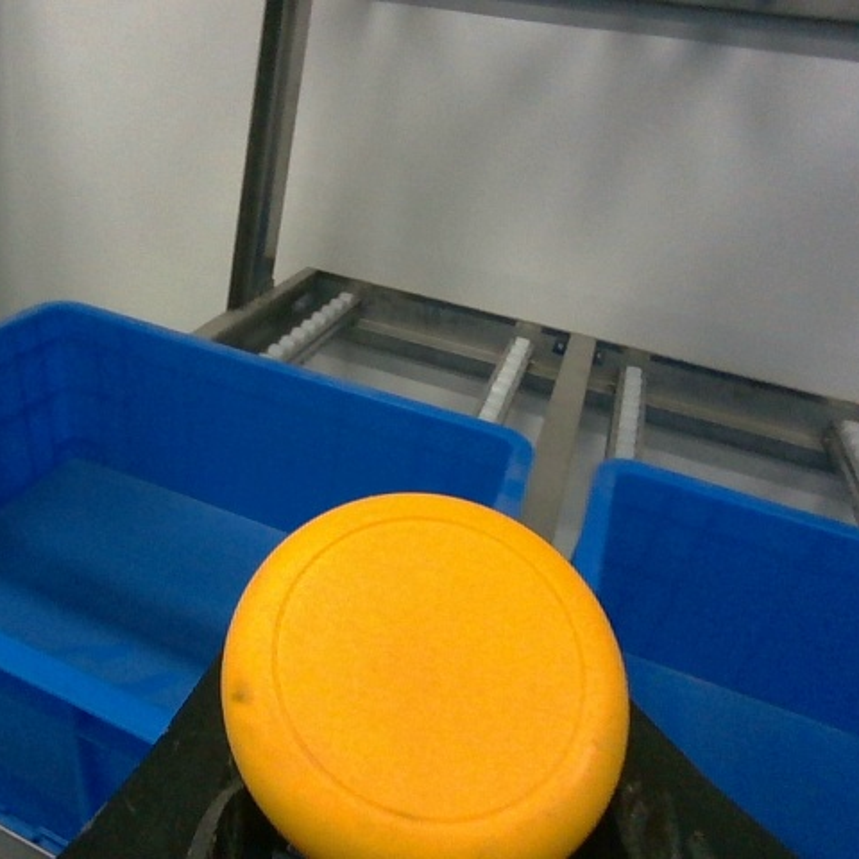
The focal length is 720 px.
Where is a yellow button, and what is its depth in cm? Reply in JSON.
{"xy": [425, 689], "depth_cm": 6.2}
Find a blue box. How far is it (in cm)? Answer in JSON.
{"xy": [2, 537], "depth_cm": 58.5}
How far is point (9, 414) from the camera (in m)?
0.592
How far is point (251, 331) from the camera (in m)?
1.009
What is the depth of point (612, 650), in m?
0.067
